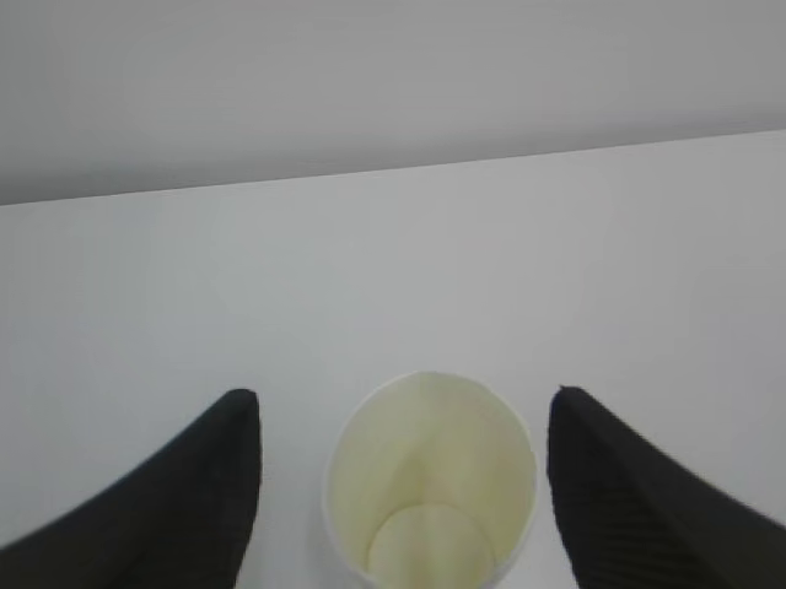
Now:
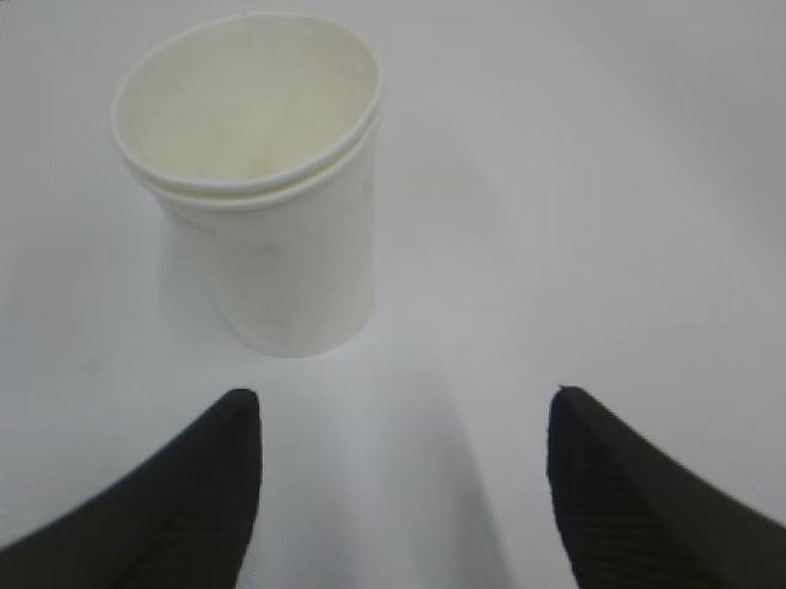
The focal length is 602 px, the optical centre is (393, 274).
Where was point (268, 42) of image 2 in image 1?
[435, 391]
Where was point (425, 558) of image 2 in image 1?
out of view
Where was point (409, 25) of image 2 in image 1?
[531, 258]
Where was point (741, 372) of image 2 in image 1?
out of view
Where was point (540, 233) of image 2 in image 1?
hidden
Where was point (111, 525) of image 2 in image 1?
on the gripper
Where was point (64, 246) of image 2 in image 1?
hidden
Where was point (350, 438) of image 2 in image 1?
out of view
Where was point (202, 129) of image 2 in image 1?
[372, 453]
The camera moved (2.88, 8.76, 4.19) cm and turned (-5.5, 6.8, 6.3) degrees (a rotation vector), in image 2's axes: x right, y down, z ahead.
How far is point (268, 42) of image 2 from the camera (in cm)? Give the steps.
In image 1: (435, 391)
Lens distortion: small
With the camera's turn undone = (435, 391) rotated by (5.5, -6.8, -6.3) degrees = (373, 330)
Shift in y = 330 - 42 = 288 px
Pixels from centre = 330 - 274 = 56 px
Depth = (focal length * move down - pixels from centre * move ahead) / shift = (602 * 8.76 - 56 * 4.19) / 288 = (5273.52 - 234.64) / 288 = 5038.88 / 288 = 17.5 cm
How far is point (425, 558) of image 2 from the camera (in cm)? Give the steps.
In image 1: out of view, so can't triangulate
Depth by eye: about 15.7 cm
